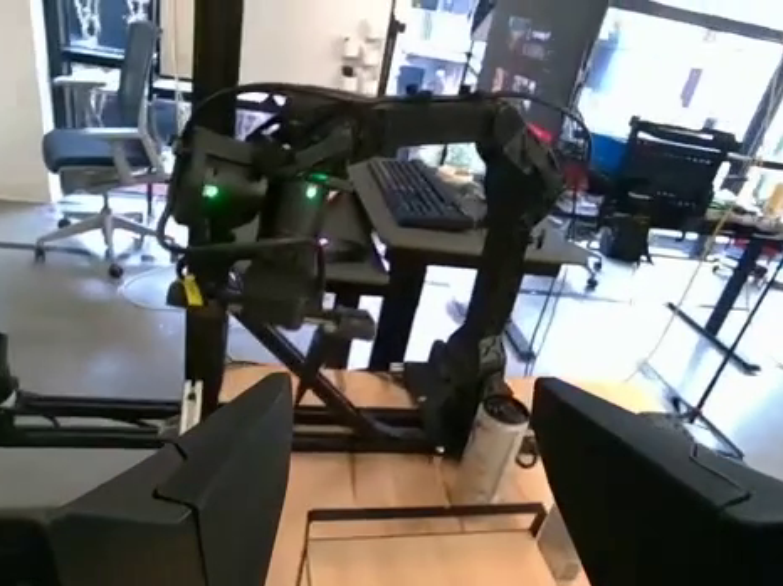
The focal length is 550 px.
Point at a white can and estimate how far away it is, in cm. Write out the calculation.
Location: (503, 418)
Edges: (467, 445), (513, 460)
Size in the image = sqrt((513 - 467)^2 + (460 - 445)^2) = 48 px
Physical size ≈ 5.4 cm
Distance from the camera = focal length * physical size / size in the image = 550 * 5.4 / 48 = 61.9 cm
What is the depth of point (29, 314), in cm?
229.1
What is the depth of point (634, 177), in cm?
231.8
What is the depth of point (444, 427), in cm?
76.1
